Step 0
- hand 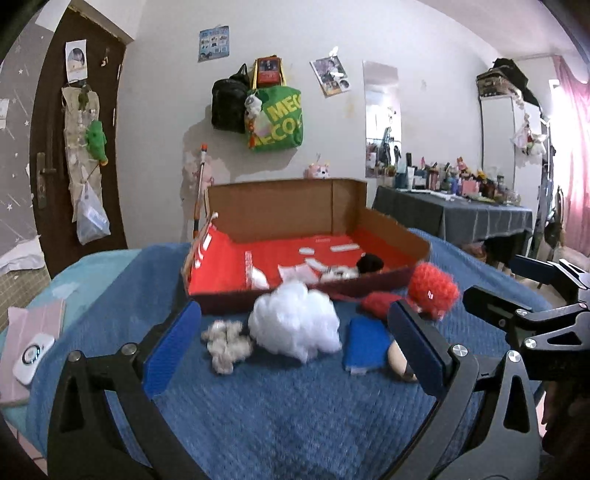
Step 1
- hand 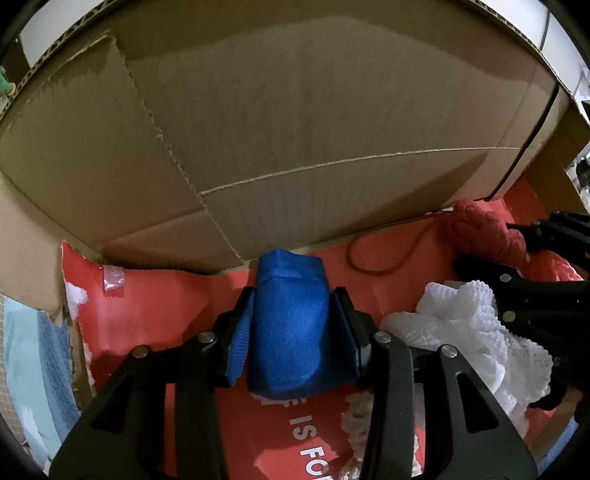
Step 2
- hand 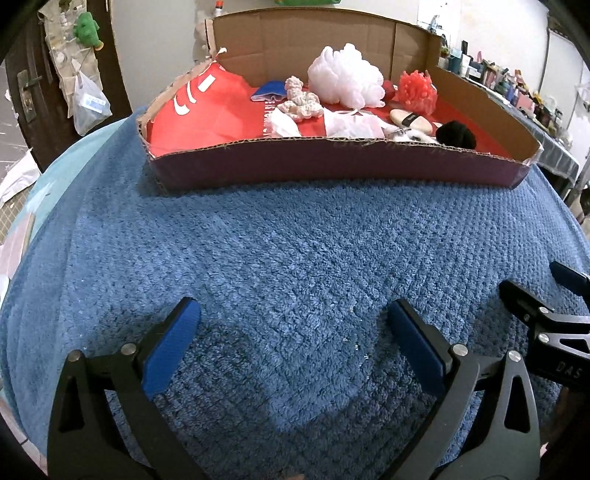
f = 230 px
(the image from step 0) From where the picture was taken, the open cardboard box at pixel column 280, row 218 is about 19.9 inches away.
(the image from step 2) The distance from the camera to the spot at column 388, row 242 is 4.9 inches.
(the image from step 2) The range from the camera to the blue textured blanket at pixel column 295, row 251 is 4.8 inches.
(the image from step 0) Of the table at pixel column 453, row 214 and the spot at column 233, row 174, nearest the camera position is the table at pixel column 453, row 214.
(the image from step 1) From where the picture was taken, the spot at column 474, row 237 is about 4.8 inches away.
